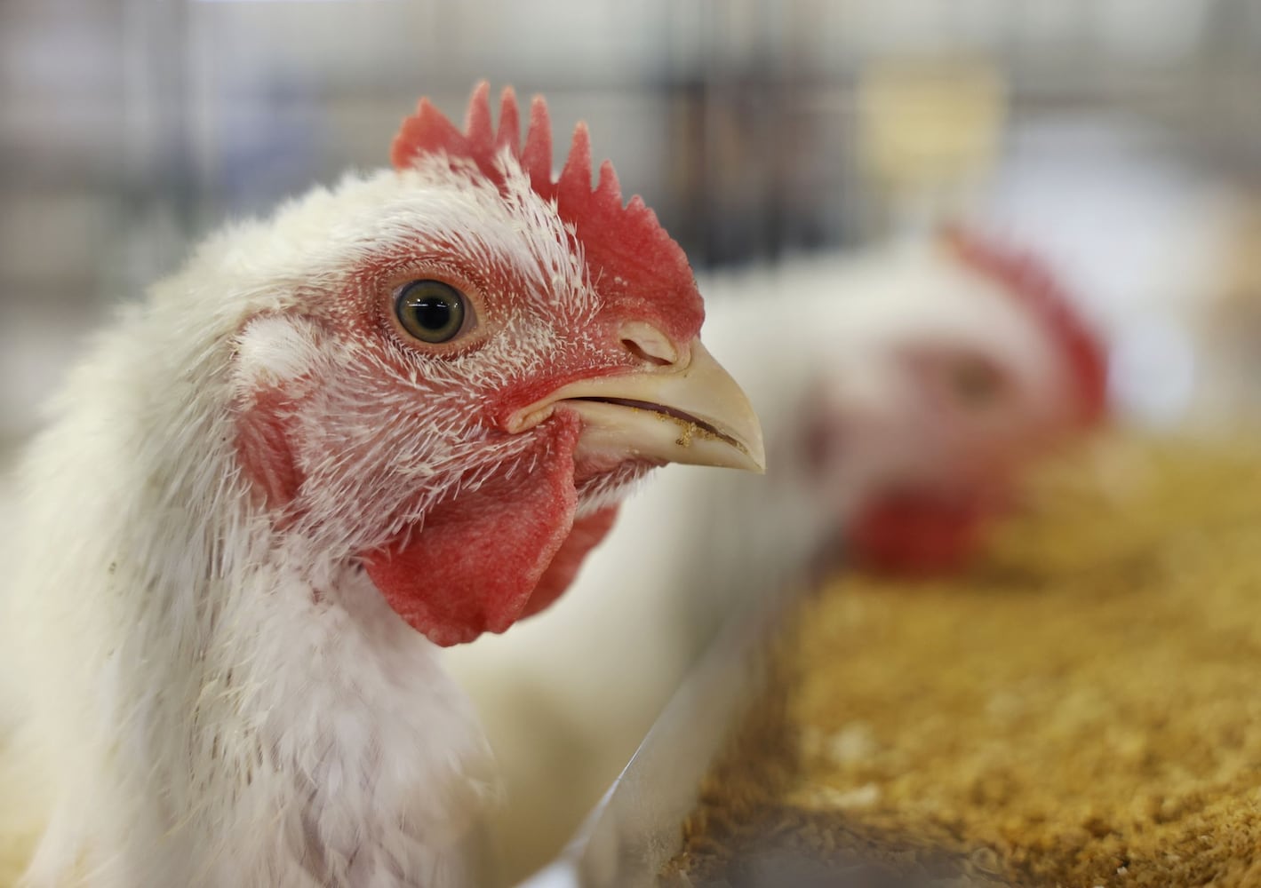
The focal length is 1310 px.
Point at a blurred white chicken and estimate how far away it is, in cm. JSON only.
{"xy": [846, 460], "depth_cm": 32.2}
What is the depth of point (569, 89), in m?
0.180
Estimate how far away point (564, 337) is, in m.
0.140
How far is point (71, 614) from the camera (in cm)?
13.8
